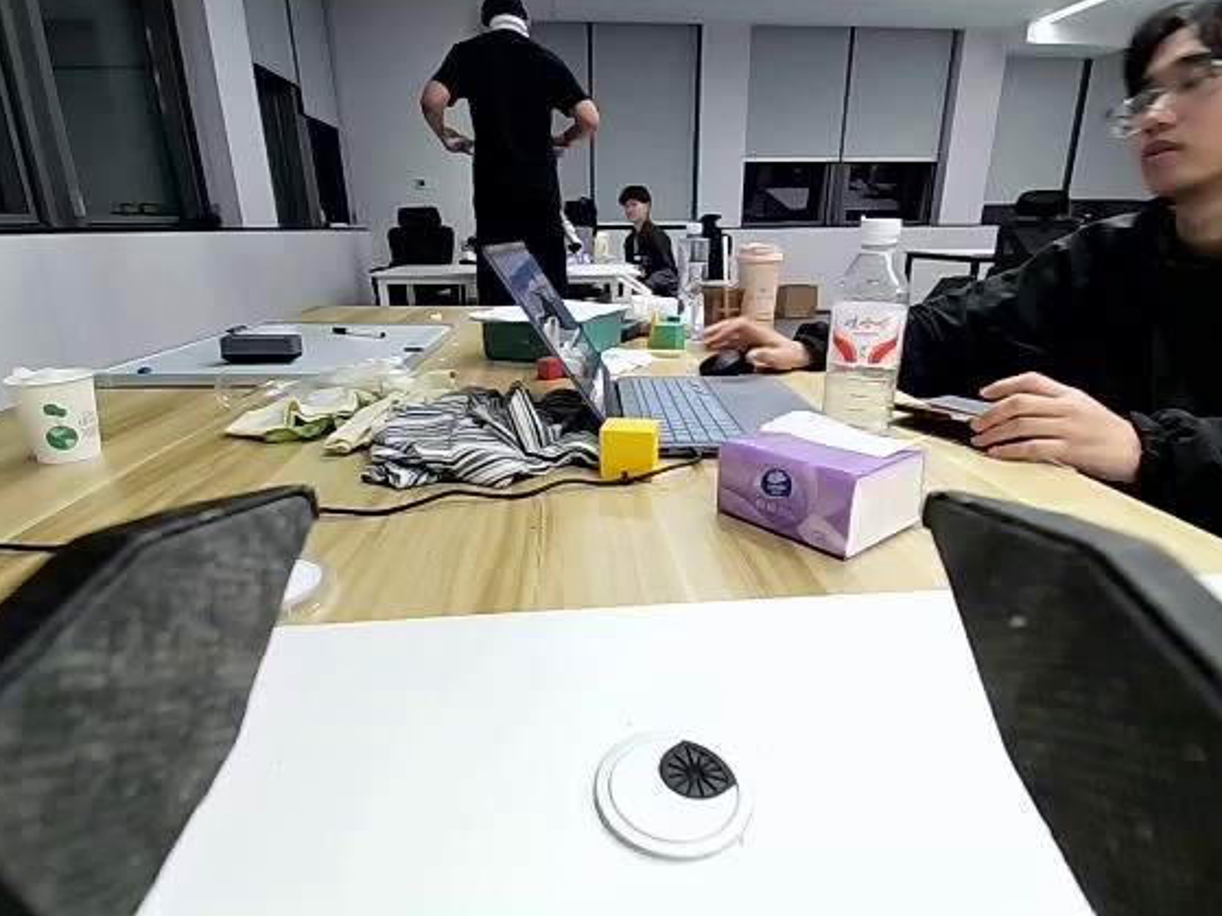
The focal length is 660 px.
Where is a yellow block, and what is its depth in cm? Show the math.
Position in the image: (628, 438)
Opposite edges: (600, 449), (659, 449)
Size in the image = 659 − 600 = 59 px
Actual size ≈ 4.9 cm
Distance from the camera = focal length × actual size ÷ size in the image = 660 × 4.9 ÷ 59 = 54.8 cm
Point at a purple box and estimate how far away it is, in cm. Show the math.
Position in the image: (827, 497)
Opposite edges: (811, 546), (824, 446)
Size in the image = √((824 − 811)² + (546 − 446)²) = 101 px
Actual size ≈ 6.7 cm
Distance from the camera = focal length × actual size ÷ size in the image = 660 × 6.7 ÷ 101 = 43.8 cm
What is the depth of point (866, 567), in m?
0.414
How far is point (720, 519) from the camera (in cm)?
48.3
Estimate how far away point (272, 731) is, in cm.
27.2
